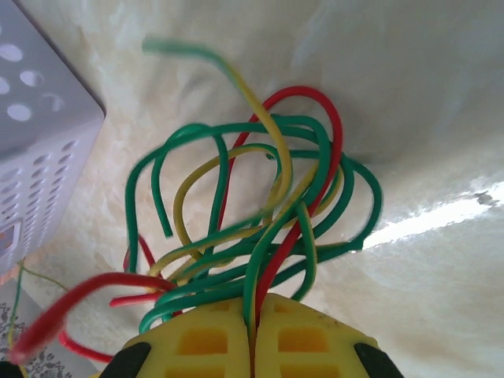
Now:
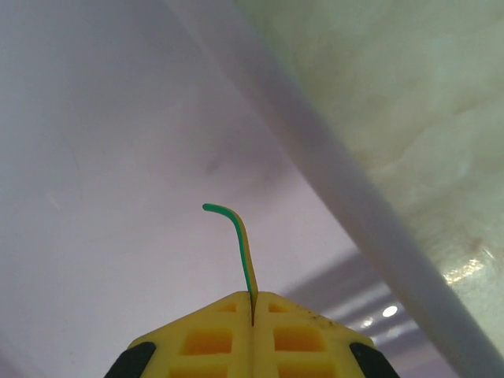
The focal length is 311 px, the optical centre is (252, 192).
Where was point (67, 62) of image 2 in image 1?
out of view
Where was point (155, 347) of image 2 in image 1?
on the gripper
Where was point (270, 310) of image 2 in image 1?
on the gripper
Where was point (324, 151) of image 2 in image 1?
out of view
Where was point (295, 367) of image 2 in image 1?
on the gripper
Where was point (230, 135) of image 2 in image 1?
out of view
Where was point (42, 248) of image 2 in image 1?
out of view
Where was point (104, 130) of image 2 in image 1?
out of view
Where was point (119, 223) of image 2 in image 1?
out of view
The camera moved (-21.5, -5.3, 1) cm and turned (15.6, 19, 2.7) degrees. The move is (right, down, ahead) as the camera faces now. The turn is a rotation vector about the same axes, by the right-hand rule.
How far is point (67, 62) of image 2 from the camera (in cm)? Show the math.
Same point in image 1: out of view, so can't triangulate
Depth ≈ 12.9 cm
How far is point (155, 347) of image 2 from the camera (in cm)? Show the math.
Same point in image 1: it moves with the camera, so can't triangulate
Depth ≈ 6.2 cm
